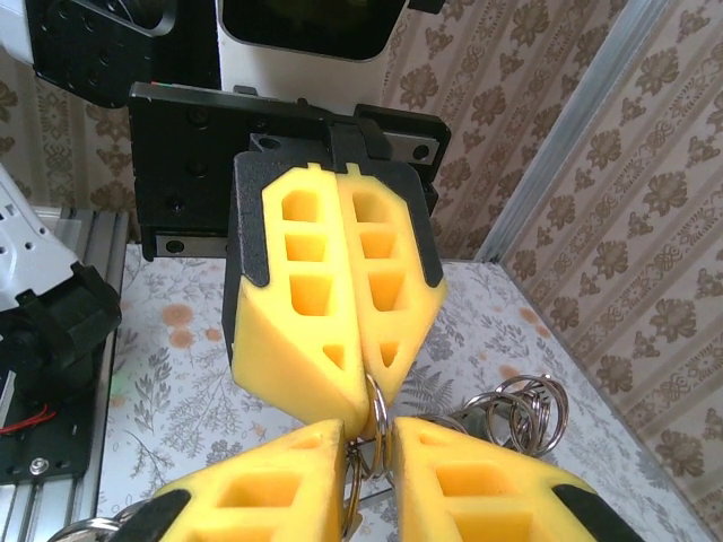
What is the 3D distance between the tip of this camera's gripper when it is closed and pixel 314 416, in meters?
0.014

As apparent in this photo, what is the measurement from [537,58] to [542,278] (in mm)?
412

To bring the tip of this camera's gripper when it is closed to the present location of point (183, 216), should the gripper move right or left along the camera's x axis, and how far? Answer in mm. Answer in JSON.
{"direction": "left", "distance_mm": 59}

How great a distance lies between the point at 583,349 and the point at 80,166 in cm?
87.2

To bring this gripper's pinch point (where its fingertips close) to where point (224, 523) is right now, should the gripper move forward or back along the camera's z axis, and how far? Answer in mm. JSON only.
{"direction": "back", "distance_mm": 35}

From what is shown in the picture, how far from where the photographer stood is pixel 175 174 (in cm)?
12.8

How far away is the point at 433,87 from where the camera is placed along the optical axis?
703mm

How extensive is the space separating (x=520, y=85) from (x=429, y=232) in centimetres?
74.2

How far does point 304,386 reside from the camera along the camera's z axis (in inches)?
3.75

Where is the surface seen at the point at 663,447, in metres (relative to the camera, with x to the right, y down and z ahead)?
(0.456, 0.270, 0.666)

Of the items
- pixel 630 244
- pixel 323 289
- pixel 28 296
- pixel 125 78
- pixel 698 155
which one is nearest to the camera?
pixel 323 289

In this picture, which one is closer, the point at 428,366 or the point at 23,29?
the point at 23,29

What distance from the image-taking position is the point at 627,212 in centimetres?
73.4

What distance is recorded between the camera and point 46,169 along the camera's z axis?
60.8 centimetres

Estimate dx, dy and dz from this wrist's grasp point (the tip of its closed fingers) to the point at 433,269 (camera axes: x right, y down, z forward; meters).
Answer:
(0.016, -0.036, 0.019)

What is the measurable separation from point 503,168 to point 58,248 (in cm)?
74.8

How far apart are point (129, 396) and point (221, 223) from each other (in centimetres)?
41.1

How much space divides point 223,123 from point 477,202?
2.740 ft

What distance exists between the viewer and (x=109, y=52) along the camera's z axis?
0.188m

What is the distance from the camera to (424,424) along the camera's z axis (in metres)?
0.085

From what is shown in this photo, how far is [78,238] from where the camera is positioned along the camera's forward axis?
61.3 cm

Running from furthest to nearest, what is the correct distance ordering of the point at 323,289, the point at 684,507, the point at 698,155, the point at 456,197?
the point at 456,197
the point at 698,155
the point at 684,507
the point at 323,289

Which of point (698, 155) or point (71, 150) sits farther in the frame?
point (698, 155)

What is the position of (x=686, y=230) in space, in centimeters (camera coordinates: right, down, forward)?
(48.1, -5.9, 65.2)

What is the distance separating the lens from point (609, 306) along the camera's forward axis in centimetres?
75.7

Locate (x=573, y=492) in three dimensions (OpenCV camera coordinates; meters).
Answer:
(0.030, 0.031, 0.062)

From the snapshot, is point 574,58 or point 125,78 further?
point 574,58
